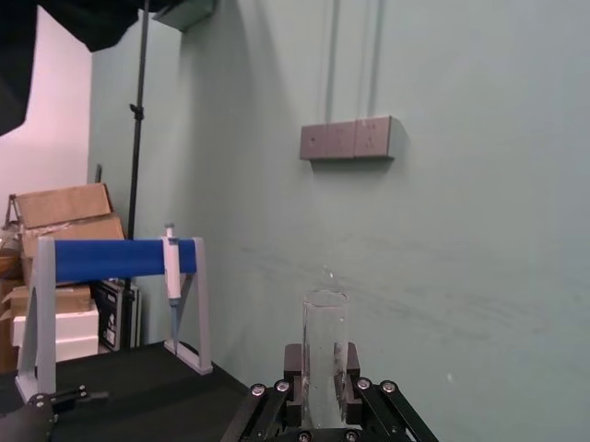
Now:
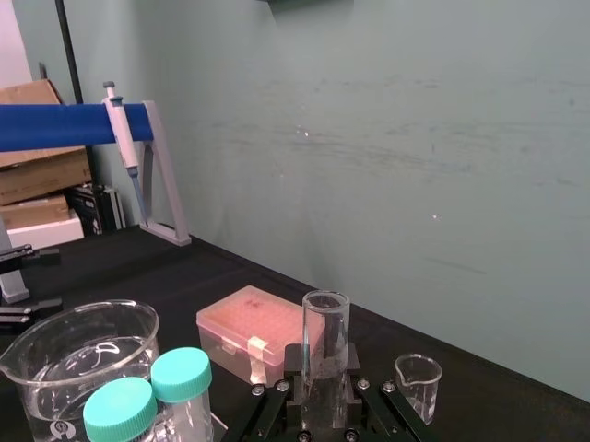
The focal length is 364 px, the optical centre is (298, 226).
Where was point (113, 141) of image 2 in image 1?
[162, 273]
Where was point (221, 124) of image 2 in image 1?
[252, 250]
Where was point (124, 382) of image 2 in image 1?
out of view
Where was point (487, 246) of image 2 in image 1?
[502, 418]
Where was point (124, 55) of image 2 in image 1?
[176, 175]
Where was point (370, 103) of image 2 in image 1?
[392, 261]
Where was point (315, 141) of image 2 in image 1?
[339, 283]
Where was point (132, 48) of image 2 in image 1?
[184, 170]
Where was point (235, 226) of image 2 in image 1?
[250, 346]
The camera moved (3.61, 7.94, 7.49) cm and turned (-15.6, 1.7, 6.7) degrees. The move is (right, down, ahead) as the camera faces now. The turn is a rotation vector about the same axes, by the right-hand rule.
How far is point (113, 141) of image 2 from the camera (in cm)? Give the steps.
Match in image 1: (162, 273)
Lens distortion: small
Without the rotation = (162, 273) rotated by (15.6, -1.7, -6.7) degrees = (151, 190)
Parallax in y = 190 − 141 = 49 px
Pixels from centre = 190 − 226 = -36 px
Depth = (focal length × move down − pixels from centre × move ahead) ÷ parallax = (364 × 7.94 − (-36) × 7.49) ÷ 49 = (2890.16 − (-269.64)) ÷ 49 = 3159.8 ÷ 49 = 64.5 cm
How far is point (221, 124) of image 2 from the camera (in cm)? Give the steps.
Match in image 1: (252, 250)
Lens distortion: small
Without the rotation = (252, 250) rotated by (15.6, -1.7, -6.7) degrees = (237, 156)
Parallax in y = 156 − 124 = 32 px
Pixels from centre = 156 − 226 = -70 px
Depth = (focal length × move down − pixels from centre × move ahead) ÷ parallax = (364 × 7.94 − (-70) × 7.49) ÷ 32 = (2890.16 − (-524.3)) ÷ 32 = 3414.46 ÷ 32 = 106.7 cm
